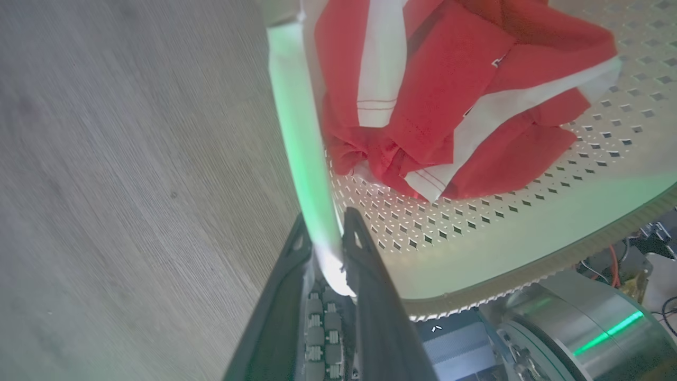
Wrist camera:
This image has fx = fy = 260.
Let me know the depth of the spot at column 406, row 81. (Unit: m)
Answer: The spot at column 406, row 81 sits about 0.157 m away.
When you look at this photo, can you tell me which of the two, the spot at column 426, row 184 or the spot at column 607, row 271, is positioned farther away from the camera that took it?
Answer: Probably the spot at column 607, row 271.
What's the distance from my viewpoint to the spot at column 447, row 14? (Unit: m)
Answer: The depth is 0.145 m.
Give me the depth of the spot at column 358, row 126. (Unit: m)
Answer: 0.176 m.
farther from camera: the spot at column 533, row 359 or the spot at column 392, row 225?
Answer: It's the spot at column 533, row 359.
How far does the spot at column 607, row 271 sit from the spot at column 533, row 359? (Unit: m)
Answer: Best guess: 0.203 m.
